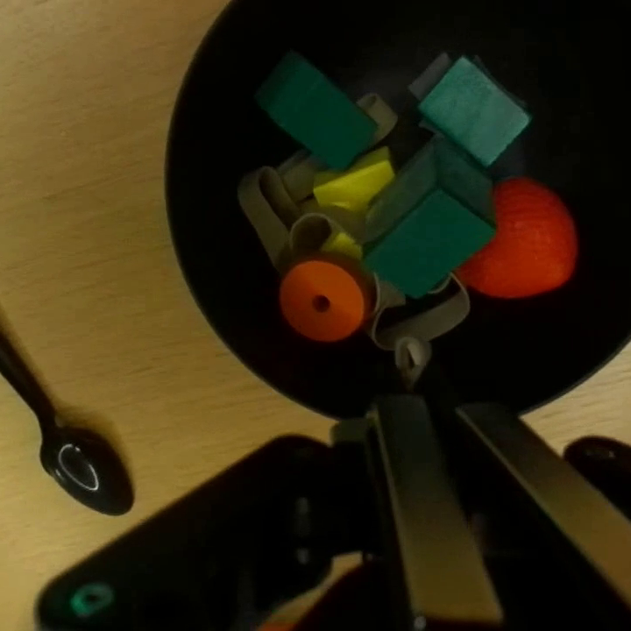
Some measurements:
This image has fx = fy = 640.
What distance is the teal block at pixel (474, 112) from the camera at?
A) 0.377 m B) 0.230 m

B

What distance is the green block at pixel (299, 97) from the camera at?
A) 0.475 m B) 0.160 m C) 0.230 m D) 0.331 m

C

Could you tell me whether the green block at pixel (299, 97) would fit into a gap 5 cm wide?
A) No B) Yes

B

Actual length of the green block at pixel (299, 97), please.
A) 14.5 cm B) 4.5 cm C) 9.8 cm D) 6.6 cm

B

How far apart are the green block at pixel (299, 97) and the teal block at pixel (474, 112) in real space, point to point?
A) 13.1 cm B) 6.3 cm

B

